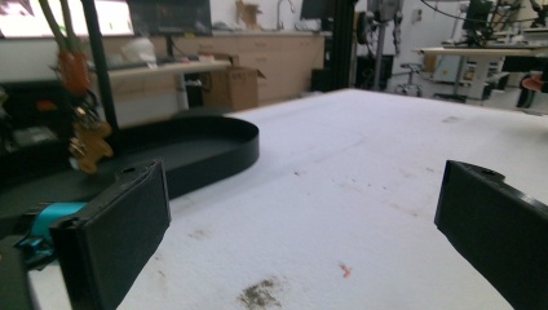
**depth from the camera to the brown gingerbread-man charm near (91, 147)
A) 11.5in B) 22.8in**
A)

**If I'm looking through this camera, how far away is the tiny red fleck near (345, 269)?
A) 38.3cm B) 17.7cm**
B)

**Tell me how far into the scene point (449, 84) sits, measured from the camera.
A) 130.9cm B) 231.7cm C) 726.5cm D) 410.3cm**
D)

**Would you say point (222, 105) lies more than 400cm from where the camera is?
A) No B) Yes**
A)

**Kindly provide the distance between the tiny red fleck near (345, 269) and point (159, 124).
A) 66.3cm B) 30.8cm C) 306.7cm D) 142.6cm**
B)

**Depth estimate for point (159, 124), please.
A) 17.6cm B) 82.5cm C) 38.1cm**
C)

